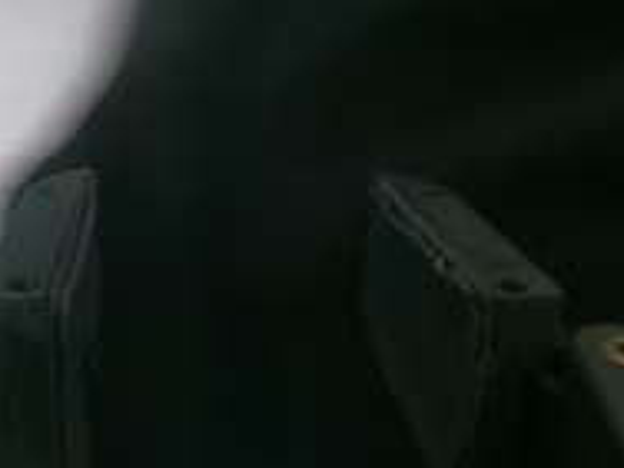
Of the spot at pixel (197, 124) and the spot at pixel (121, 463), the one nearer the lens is the spot at pixel (121, 463).
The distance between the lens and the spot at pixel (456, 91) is 19.4 cm.
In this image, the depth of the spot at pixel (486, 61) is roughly 19.9 cm.
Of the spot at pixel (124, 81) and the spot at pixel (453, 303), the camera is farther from the spot at pixel (124, 81).
